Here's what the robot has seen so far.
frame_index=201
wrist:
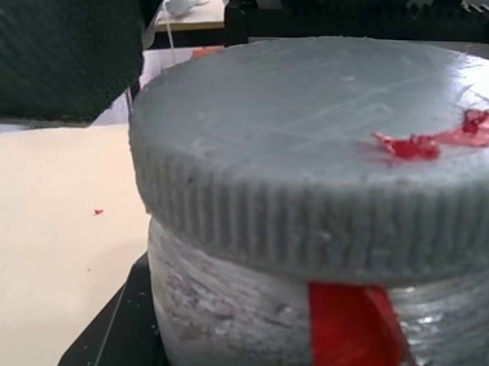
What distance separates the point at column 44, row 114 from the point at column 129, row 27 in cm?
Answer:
2.1 cm.
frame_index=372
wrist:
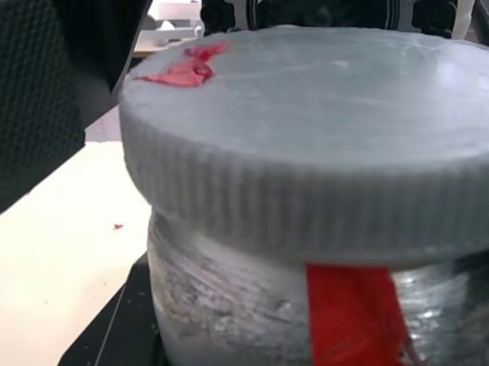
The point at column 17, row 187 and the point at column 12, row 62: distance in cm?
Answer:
1.6 cm.
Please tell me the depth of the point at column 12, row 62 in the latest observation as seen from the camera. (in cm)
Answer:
7.0 cm.
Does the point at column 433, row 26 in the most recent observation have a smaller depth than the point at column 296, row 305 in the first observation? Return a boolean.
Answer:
False
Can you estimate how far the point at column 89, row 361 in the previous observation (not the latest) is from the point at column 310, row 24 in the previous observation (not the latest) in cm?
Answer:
8.1 cm.
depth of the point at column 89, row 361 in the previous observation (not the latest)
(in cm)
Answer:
6.3 cm.
